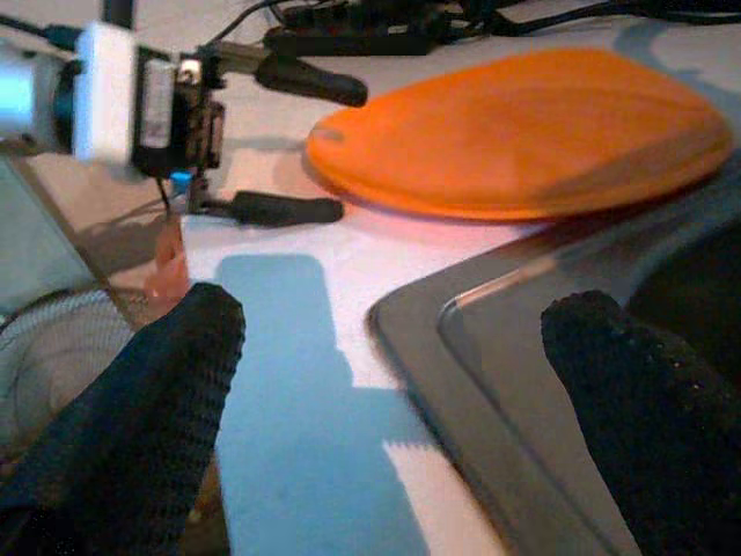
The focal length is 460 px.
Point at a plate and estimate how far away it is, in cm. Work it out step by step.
Pixel: (521, 129)
Opposite edges: (316, 178), (710, 103)
Size in the image = √((710 - 316)² + (178 - 103)²) = 401 px
Real size ≈ 23.6 cm
Depth = focal length · real size / size in the image = 460 · 23.6 / 401 = 27.1 cm
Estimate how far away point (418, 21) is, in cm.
49.4
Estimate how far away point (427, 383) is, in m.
0.159
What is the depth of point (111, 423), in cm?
5.8
